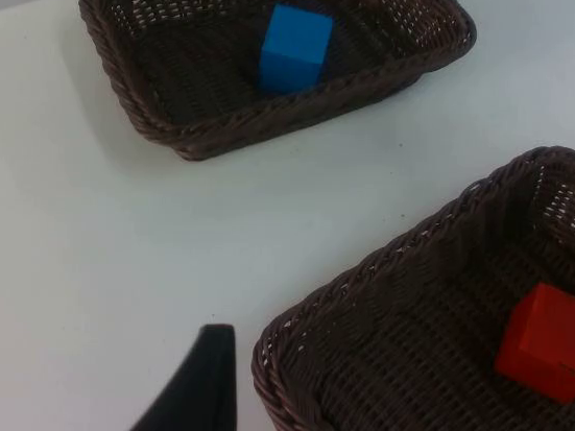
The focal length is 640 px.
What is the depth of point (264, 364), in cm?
37.5
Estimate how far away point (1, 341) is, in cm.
43.7
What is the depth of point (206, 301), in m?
0.46
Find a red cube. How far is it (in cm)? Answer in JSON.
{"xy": [538, 357], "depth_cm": 38.8}
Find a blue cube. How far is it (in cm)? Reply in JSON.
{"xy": [297, 33], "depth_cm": 51.2}
